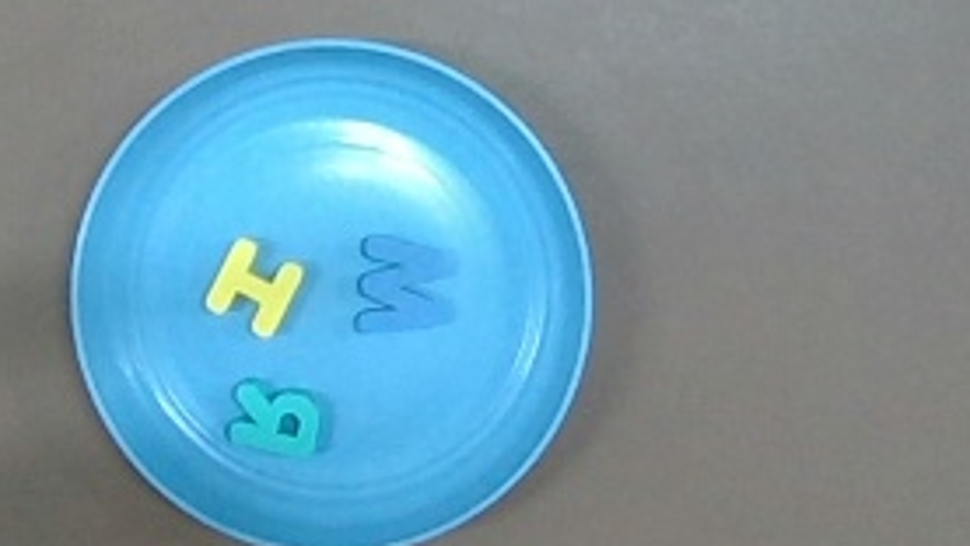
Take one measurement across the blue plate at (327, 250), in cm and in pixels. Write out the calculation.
Actual size ~ 19.6 cm
Opposite edges: (75, 299), (590, 299)
Size in the image = 590 - 75 = 515 px
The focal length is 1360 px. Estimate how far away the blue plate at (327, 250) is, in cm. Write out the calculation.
Distance from the camera = focal length * actual size / size in the image = 1360 * 19.6 / 515 = 51.8 cm
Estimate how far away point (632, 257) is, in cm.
53.1
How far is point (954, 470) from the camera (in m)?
0.53
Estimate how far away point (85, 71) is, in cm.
53.6
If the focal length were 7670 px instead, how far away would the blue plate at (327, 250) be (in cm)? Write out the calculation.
Distance from the camera = focal length * actual size / size in the image = 7670 * 19.6 / 515 = 291.9 cm
